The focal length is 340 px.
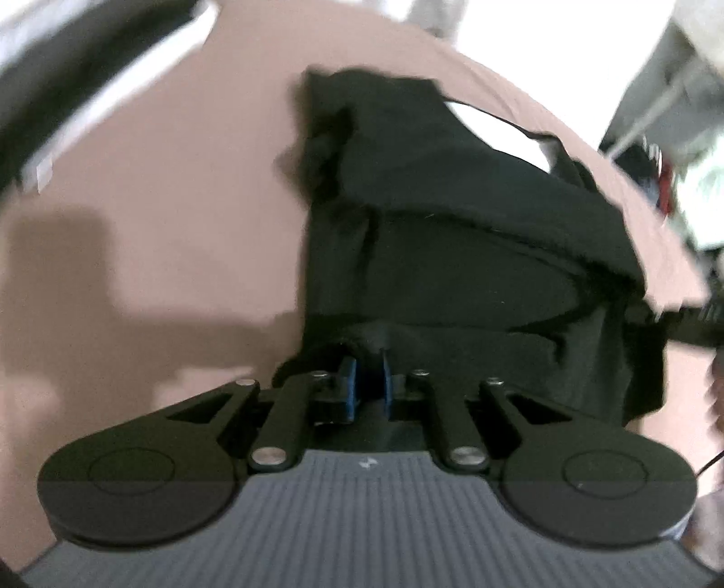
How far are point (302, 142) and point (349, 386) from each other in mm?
231

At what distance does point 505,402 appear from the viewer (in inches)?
3.26

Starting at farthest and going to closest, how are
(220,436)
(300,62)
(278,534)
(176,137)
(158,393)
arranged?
(300,62)
(176,137)
(158,393)
(220,436)
(278,534)

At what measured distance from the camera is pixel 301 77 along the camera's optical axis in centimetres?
29.8

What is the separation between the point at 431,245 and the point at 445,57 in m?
0.394

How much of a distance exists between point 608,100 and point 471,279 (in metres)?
0.710

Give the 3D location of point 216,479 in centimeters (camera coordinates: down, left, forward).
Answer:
(3.6, 2.9, 5.5)

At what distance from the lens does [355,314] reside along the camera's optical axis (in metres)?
0.212

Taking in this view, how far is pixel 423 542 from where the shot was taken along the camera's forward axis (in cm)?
4.4

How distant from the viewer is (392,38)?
1.299 feet

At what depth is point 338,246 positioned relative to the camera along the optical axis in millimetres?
223

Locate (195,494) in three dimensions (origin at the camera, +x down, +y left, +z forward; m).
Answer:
(0.037, 0.032, 0.050)

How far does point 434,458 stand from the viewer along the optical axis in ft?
0.213

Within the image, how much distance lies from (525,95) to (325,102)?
421 mm

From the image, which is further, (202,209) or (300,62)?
(300,62)

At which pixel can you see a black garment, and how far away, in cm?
(452,226), 24.4 cm

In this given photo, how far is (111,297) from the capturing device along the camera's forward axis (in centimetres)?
17.1

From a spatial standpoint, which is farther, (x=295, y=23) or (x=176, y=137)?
(x=295, y=23)
